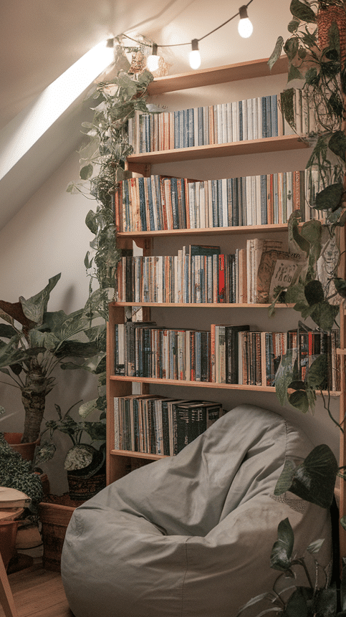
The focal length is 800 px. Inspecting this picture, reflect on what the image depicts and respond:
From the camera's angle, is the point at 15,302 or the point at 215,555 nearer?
the point at 215,555

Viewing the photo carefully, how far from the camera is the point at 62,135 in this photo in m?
4.30

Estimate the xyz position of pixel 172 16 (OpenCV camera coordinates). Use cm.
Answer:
(0, -149, 409)

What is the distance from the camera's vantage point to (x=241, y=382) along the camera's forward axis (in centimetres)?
361

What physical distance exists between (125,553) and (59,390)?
64.7 inches

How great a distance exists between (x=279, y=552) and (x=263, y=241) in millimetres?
1421

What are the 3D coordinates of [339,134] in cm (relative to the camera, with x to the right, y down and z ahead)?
(59, -61, 284)

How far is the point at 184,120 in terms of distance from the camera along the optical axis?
3.81 m

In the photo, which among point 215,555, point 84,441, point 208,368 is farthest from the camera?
point 84,441

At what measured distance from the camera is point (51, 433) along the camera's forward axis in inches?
167

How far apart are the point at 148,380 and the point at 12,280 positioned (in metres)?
1.33

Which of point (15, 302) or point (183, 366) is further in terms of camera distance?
point (15, 302)

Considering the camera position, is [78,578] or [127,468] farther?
[127,468]

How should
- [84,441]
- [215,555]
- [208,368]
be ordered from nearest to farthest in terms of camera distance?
[215,555]
[208,368]
[84,441]

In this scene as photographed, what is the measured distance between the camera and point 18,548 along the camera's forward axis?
4.03m

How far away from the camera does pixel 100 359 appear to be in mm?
4093

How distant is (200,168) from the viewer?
13.3 feet

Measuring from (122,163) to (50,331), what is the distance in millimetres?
958

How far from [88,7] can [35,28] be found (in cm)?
28

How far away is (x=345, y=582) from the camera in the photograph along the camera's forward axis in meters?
2.65

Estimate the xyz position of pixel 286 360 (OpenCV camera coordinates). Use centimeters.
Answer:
(41, 19, 288)

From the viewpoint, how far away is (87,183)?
4.41 metres

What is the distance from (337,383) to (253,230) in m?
0.78
